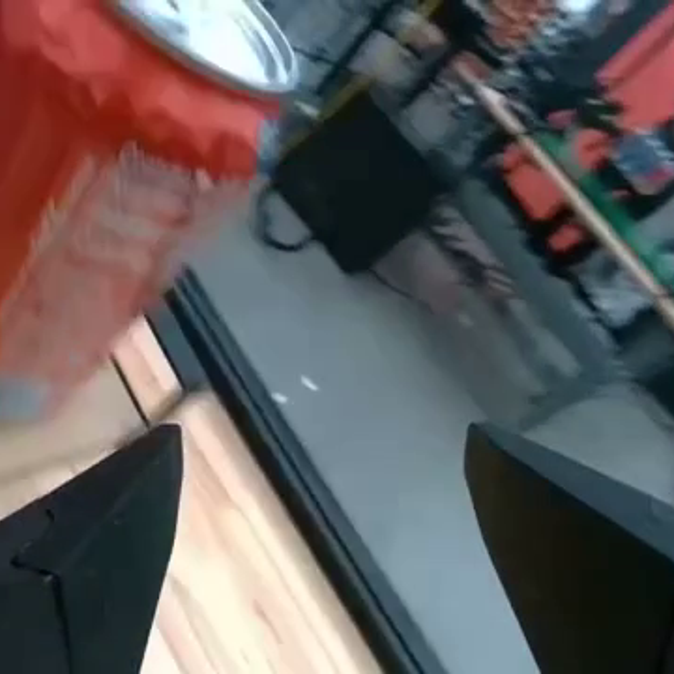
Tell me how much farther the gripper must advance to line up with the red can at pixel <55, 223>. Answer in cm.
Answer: 2.6 centimetres.
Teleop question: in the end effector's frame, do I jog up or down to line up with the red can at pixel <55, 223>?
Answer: Up.
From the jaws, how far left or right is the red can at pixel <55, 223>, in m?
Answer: 0.054 metres to the left.
